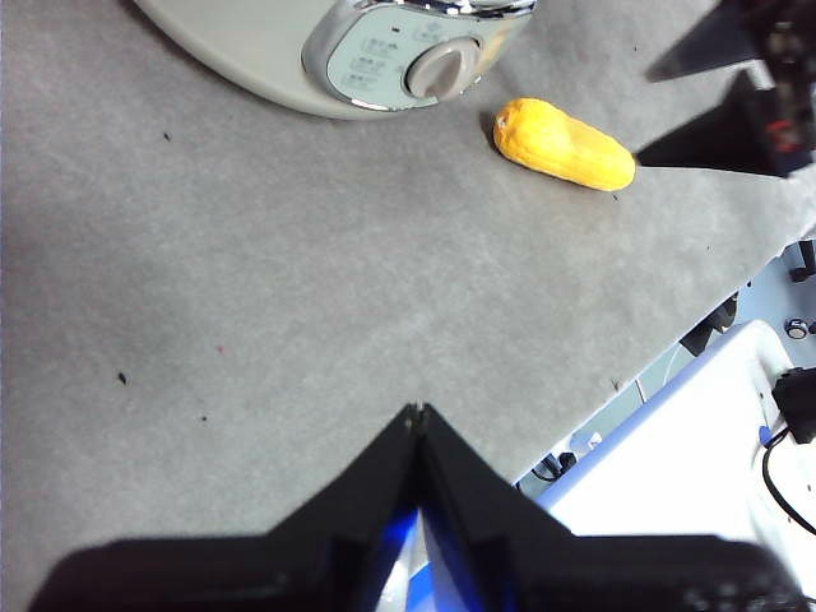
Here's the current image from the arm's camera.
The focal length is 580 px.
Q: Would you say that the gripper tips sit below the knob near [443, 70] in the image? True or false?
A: True
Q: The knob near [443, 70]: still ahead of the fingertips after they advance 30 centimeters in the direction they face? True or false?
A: False
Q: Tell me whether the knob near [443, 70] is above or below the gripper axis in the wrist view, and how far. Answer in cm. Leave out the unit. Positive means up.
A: 8.0
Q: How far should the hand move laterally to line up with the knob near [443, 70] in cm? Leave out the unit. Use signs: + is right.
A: 1.2
